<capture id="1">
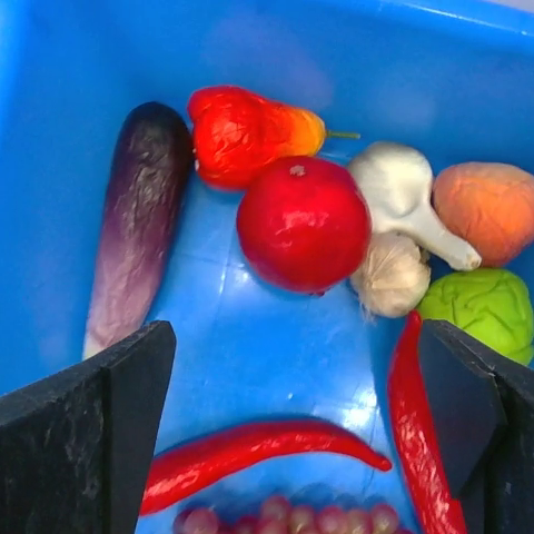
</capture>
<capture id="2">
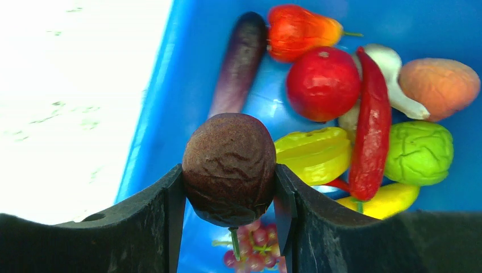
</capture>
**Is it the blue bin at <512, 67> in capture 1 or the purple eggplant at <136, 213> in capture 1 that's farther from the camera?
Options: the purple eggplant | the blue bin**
the purple eggplant

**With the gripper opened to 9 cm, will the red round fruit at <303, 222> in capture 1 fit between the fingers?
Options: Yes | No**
Yes

